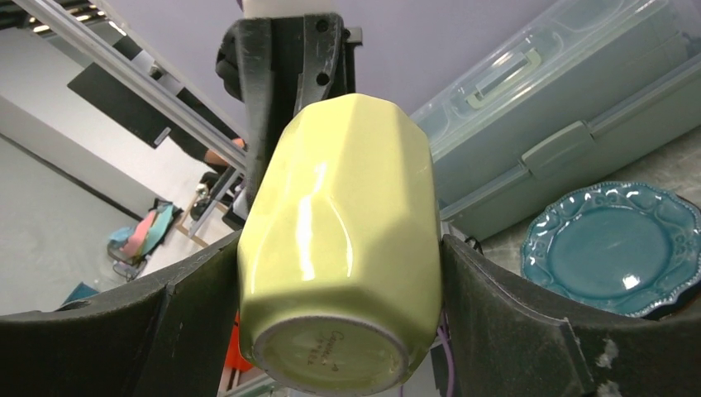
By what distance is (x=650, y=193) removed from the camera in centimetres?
45.1

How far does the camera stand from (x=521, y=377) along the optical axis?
73 millimetres

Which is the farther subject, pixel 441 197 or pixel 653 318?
pixel 441 197

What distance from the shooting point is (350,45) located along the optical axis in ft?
0.76

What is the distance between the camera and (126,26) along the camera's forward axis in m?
0.70

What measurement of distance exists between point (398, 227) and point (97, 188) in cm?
386.3

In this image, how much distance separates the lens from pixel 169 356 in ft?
0.28

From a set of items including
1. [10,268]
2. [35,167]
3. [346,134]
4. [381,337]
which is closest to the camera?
[381,337]

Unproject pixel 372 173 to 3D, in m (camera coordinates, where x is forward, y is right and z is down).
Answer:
(0.130, 0.006, -0.009)

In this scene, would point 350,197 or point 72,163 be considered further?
point 72,163

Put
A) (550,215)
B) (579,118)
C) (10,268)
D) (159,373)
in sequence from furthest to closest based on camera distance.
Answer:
(10,268) > (550,215) > (579,118) > (159,373)

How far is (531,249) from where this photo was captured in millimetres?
525

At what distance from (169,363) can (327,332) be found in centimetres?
4.0

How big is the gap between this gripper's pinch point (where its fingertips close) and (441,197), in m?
0.47

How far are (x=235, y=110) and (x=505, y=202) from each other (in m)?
0.58

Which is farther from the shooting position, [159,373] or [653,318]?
[653,318]

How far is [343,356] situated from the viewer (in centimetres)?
11.0

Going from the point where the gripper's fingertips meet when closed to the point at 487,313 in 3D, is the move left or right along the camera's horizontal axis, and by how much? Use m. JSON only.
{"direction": "right", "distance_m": 0.039}

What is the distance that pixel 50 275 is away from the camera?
2.50m

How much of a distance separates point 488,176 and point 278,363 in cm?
51.1

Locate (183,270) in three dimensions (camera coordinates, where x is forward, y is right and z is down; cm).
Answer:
(9.9, -4.8, 2.1)

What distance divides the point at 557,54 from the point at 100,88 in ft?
2.98

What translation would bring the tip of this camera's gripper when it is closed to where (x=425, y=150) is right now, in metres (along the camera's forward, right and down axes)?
(0.014, 0.037, -0.040)

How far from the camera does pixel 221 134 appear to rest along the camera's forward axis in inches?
29.21

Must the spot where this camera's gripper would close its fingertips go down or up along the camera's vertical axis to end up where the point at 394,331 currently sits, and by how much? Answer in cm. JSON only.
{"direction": "down", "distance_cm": 1.9}

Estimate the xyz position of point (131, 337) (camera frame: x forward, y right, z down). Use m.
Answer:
(0.071, -0.045, 0.028)

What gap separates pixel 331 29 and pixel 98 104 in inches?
32.90
